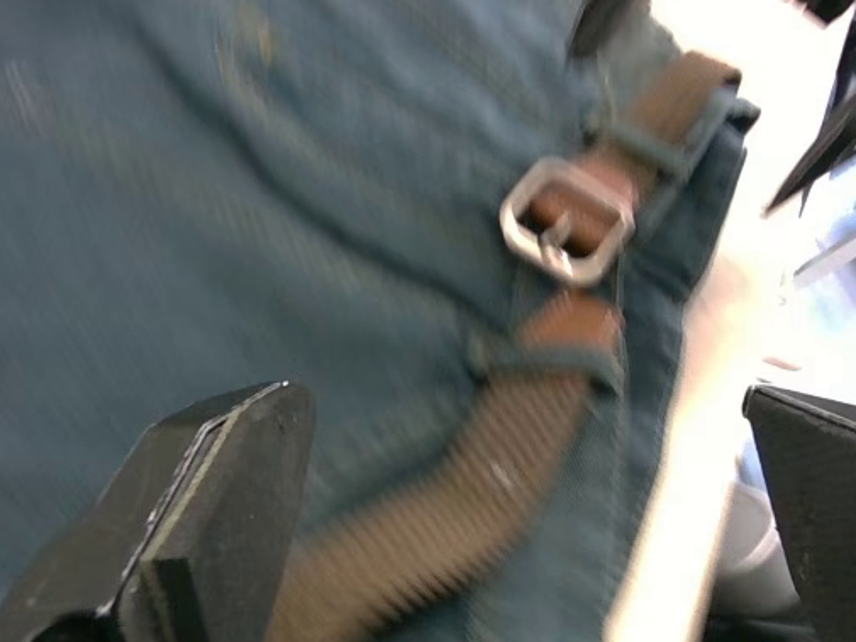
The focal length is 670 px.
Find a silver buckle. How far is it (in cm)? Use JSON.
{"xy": [544, 248], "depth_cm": 21.5}
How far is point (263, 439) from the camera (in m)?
0.08
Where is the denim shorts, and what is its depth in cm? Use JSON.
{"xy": [224, 183], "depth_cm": 18.3}
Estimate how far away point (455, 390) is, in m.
0.19
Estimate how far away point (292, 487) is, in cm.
9.4
